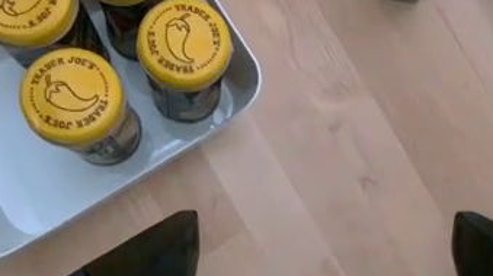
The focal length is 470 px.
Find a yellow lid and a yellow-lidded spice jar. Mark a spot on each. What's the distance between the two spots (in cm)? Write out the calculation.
Yellow lid: pixel (25, 0), depth ~ 23.5 cm
Yellow-lidded spice jar: pixel (80, 115), depth ~ 23.1 cm
Difference in the image plane ~ 6.5 cm
Depth difference = 23.5 - 23.1 = 0.4 cm
Straight-line distance = sqrt(difference in the image plane**2 + depth difference**2) = sqrt(6.5**2 + 0.4**2) = 6.5 cm
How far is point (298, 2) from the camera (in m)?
0.383
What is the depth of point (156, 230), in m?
0.092
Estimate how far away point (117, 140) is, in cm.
27.5
